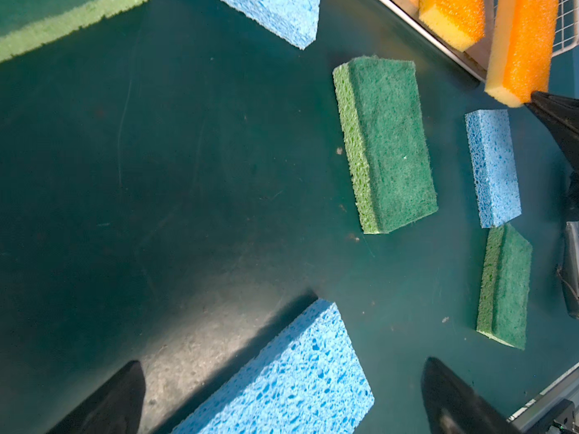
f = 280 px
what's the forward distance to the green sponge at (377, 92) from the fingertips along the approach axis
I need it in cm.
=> 14.1
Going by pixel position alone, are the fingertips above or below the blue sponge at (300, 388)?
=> Above.
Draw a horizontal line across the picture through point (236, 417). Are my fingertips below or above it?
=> Above.
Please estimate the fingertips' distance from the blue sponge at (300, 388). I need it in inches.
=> 3.0
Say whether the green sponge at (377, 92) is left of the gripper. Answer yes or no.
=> No.
